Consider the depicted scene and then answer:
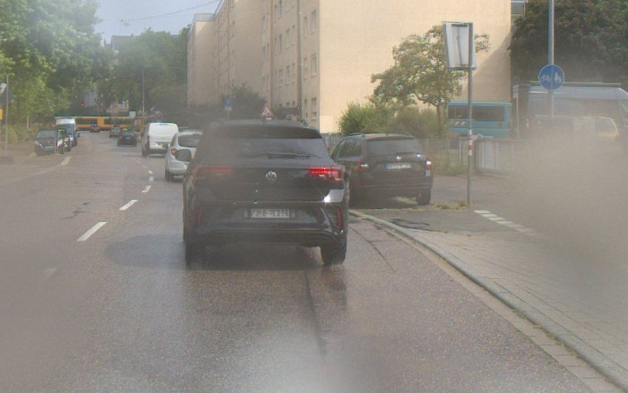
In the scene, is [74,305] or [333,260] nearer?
[74,305]

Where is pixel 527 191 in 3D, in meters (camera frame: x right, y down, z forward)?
(4.90, -0.13, 25.62)

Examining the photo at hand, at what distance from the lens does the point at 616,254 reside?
13.0 m

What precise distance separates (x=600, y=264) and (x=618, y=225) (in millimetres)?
5668

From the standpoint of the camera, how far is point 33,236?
14462mm

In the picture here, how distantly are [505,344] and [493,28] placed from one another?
212ft

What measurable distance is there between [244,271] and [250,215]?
70 cm

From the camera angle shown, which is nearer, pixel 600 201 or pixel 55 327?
pixel 55 327

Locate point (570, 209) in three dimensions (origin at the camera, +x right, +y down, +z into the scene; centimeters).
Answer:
(462, 21, 2022)

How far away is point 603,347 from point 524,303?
5.90 feet

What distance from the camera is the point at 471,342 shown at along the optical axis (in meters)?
7.66

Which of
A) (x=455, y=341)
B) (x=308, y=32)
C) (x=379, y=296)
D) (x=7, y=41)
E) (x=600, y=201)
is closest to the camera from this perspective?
(x=455, y=341)

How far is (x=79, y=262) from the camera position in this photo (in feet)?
38.7

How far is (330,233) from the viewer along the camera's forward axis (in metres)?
11.1

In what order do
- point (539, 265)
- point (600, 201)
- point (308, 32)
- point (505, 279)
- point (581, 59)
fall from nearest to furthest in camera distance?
point (505, 279), point (539, 265), point (600, 201), point (581, 59), point (308, 32)

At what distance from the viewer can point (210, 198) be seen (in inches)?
432

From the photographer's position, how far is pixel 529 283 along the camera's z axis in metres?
10.2

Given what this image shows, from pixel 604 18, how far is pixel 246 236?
6123cm

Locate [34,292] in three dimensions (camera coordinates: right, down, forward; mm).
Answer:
(-2483, 821, 9513)

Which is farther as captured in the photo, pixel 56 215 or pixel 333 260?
pixel 56 215

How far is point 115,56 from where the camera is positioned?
74.6m

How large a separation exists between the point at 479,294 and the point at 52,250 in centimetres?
538

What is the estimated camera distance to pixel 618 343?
7.31 metres
